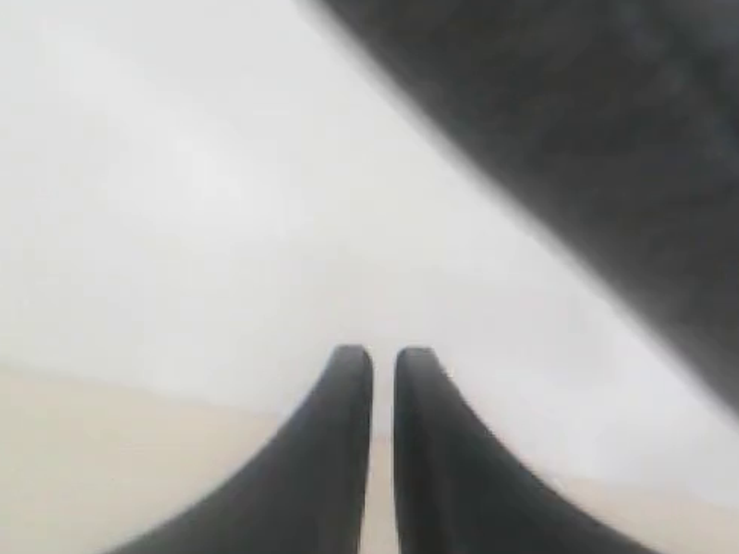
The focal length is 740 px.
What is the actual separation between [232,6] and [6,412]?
0.39 meters

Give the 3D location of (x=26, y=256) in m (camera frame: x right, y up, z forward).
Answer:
(-0.303, 0.019, 0.675)

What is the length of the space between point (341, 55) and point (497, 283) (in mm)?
230

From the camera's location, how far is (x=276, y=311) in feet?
2.19

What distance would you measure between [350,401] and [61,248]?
63.0 centimetres

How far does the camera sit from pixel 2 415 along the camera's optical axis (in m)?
0.66

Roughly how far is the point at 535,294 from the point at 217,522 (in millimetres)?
587

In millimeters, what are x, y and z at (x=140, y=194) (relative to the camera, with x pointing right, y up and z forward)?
(-195, 71, 640)

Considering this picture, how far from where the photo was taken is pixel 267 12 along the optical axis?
1.853ft

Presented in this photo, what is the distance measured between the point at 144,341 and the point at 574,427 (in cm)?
39.6

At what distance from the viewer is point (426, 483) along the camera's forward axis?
0.08 meters

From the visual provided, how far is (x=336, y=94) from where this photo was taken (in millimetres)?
589

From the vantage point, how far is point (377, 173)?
610 mm

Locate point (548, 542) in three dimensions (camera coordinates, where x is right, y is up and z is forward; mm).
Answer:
(15, -22, 65)

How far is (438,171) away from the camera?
604 millimetres

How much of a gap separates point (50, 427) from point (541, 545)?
662 millimetres

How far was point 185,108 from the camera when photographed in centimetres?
60.5

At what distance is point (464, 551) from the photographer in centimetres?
6.3
